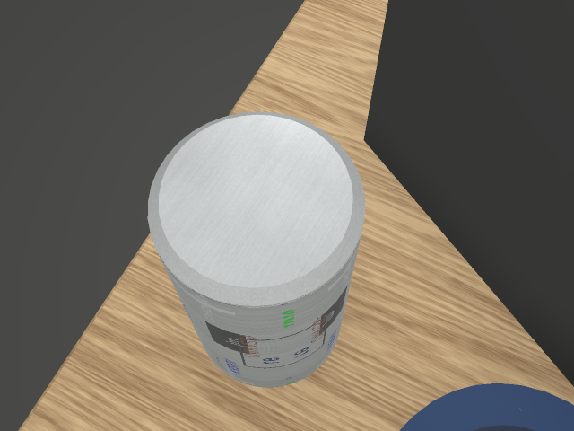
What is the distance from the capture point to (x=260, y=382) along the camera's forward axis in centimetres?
27.6

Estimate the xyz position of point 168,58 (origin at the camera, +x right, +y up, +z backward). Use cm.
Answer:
(-24.4, 32.1, -133.5)

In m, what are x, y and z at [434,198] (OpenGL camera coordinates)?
(0.070, 0.008, -0.310)

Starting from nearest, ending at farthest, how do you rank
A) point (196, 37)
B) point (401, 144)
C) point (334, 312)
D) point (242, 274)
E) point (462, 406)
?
point (242, 274) < point (334, 312) < point (462, 406) < point (401, 144) < point (196, 37)

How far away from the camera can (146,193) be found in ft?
3.932

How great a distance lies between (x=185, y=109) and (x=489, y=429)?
1091 millimetres

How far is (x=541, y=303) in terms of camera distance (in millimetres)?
275

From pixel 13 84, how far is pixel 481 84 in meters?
1.263

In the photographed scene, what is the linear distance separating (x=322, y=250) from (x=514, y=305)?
0.148 metres

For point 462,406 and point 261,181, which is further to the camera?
point 462,406

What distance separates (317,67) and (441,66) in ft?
0.426

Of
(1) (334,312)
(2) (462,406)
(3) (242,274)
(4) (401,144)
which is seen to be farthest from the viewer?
(4) (401,144)

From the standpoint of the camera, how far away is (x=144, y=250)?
1.047 ft

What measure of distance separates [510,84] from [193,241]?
11.8cm

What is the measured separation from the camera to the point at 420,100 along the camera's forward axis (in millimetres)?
274

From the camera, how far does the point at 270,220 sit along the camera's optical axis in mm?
190

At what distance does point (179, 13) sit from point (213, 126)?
49.90 inches

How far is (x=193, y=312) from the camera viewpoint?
0.217m

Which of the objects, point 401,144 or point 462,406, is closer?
point 462,406

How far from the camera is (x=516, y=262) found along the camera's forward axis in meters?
0.275

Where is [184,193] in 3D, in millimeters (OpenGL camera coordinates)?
(-31, 7, -194)

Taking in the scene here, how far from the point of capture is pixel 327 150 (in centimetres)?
20.1
